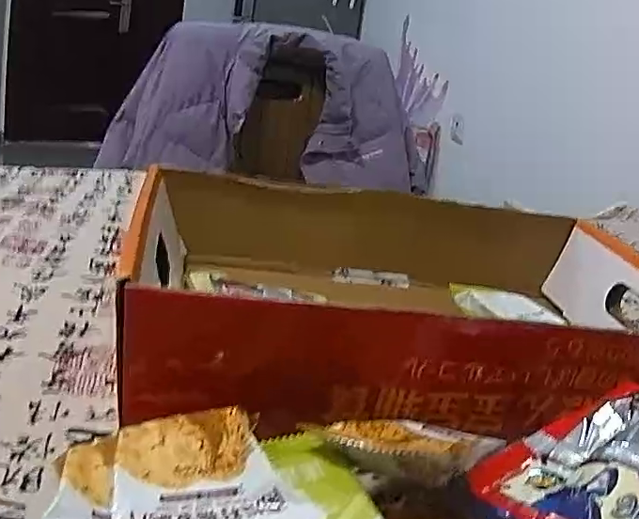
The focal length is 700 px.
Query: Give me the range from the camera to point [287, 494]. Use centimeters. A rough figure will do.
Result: 21 centimeters
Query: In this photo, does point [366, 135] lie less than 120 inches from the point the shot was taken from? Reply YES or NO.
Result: YES
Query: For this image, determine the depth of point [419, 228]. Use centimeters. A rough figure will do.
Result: 51 centimeters
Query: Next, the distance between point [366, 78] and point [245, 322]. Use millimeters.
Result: 1129 millimeters
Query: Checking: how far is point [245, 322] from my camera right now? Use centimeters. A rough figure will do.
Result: 27 centimeters
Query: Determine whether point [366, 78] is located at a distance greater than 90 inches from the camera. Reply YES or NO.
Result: NO
